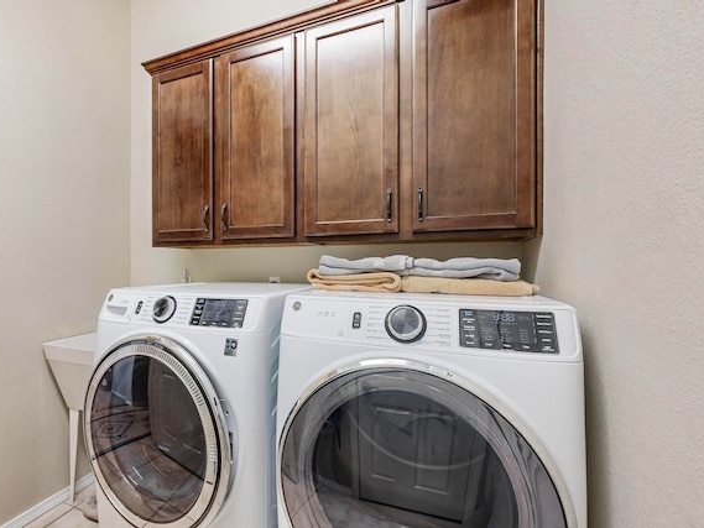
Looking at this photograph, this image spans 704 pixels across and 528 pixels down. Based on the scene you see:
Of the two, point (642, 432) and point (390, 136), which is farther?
point (390, 136)

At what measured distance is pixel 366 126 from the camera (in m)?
1.35

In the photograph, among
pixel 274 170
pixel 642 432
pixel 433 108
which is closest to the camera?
pixel 642 432

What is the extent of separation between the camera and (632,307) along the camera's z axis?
0.64 metres

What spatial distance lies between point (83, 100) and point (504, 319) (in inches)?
97.1

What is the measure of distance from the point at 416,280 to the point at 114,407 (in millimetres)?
1138

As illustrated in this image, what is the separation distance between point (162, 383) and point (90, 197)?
1.48 metres

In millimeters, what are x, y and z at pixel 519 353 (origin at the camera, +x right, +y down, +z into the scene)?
(358, 192, 747)

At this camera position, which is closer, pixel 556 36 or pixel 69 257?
pixel 556 36

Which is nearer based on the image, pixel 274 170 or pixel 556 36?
pixel 556 36

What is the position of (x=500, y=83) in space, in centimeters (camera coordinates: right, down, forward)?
(51, -63, 120)

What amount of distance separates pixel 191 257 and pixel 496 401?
1967 mm

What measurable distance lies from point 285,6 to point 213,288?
1.60 m

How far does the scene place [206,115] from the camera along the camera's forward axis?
1.64 metres

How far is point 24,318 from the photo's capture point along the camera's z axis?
1.62 m

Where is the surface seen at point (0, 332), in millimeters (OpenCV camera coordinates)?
(-1656, 320, 1530)

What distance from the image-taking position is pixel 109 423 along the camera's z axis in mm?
1165

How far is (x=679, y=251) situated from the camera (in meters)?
0.52

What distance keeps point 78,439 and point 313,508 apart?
1731 millimetres

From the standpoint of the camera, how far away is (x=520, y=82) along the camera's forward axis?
3.85 feet

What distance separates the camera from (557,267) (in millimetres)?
1055

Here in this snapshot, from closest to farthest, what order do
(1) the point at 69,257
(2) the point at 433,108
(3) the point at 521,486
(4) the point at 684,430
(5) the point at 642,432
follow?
(4) the point at 684,430
(5) the point at 642,432
(3) the point at 521,486
(2) the point at 433,108
(1) the point at 69,257

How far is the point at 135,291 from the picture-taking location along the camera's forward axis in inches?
49.0
